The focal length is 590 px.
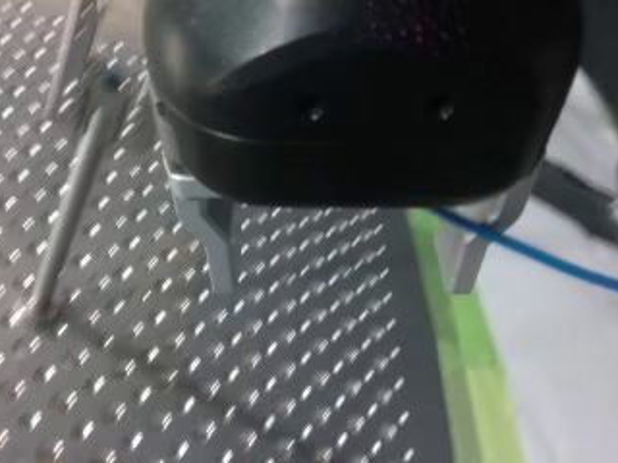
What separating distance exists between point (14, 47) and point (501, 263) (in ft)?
1.207

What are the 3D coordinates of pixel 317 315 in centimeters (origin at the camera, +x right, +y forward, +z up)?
(0.5, 33.3, -4.8)

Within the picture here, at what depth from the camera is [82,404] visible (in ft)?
0.776

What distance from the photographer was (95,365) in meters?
0.249

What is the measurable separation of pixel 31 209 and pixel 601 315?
43.3cm

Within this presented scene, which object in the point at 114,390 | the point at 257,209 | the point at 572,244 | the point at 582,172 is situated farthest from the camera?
the point at 582,172

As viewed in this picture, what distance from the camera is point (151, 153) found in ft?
1.140

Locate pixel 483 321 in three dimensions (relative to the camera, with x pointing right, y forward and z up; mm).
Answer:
(119, 402, -61)

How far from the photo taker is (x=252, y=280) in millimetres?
323

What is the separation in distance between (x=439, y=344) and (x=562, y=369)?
11.0 cm

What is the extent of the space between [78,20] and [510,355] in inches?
13.26

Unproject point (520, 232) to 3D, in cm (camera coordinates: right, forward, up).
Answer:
(17.9, 50.2, -0.1)

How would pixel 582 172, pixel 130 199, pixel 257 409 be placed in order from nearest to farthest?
pixel 257 409
pixel 130 199
pixel 582 172

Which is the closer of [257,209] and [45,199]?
[45,199]

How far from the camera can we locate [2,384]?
0.227 m

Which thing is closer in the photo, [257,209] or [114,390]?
[114,390]

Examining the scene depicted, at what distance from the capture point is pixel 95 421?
235 mm

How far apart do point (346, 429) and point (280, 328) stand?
61mm

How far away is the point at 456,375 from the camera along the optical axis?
35.6 centimetres

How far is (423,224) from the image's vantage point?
1.450ft

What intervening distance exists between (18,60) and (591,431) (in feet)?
1.393

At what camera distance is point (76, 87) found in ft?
0.575

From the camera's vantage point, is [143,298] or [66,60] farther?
[143,298]
